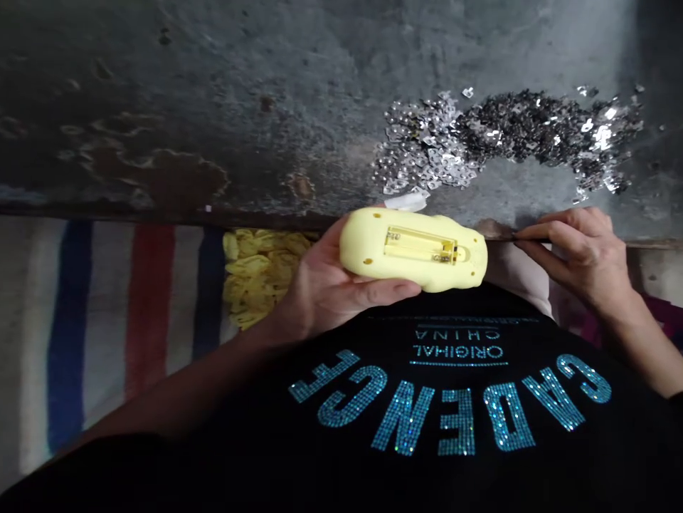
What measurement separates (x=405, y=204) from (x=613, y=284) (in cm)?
18.9

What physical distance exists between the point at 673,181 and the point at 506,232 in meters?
0.22

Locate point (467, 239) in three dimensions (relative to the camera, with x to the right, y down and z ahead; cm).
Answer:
(8.9, -1.8, 16.0)

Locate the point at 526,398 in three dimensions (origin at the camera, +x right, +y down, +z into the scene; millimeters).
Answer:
(96, 111, 103)

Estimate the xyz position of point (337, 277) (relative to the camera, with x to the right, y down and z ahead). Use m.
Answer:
(-0.002, 0.019, 0.177)

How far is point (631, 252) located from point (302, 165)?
1327 millimetres

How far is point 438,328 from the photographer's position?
16.7cm

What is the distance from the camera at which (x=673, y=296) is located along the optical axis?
51.8cm

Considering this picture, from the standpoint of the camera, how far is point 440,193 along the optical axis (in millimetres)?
206

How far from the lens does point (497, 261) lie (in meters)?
0.28

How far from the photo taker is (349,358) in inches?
6.43

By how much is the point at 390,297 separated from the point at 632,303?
0.21 metres

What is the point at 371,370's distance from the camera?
149 mm

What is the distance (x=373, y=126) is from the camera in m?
0.22

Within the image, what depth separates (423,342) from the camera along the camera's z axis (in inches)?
6.16

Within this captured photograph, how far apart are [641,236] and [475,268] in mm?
216

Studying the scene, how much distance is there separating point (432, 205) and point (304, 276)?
131mm

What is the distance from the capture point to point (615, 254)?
0.10 meters
